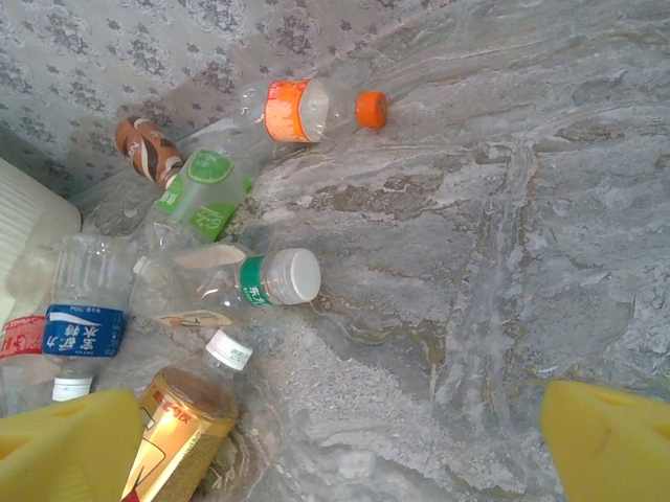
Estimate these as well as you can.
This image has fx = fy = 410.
The brown bottle @ column 147, row 149 lies at roughly 48.3 cm from the camera.
The range offset of the orange-capped bottle @ column 304, row 108 beyond the amber bottle @ column 178, row 434 is 11.7 cm.
Judging by eye, the green-labelled bottle @ column 199, row 188 is 38.5 cm from the camera.
